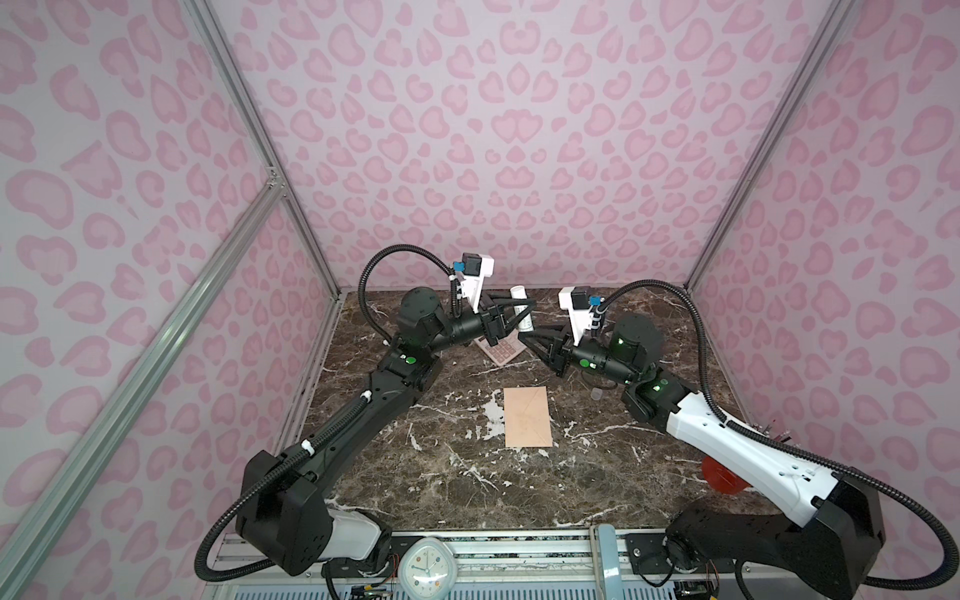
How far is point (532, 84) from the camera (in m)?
0.830
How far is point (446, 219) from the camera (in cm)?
107.1
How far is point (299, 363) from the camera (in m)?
1.081
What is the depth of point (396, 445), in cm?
89.9
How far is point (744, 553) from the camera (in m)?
0.542
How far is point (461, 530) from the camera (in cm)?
79.1
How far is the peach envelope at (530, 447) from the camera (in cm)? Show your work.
Real size ≈ 11.1 cm
Opposite edges: (506, 447), (553, 447)
Size in the image = 553 - 506 = 47 px
Focal length ≈ 370 px
Distance from the camera = focal length * real size / size in the image = 370 * 11.1 / 47 = 87.4 cm
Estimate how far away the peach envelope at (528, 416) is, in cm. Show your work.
Real size ≈ 16.2 cm
Opposite edges: (527, 386), (529, 447)
Size in the image = sqrt((529 - 527)^2 + (447 - 386)^2) = 61 px
Distance from the camera = focal length * real size / size in the image = 370 * 16.2 / 61 = 98.3 cm
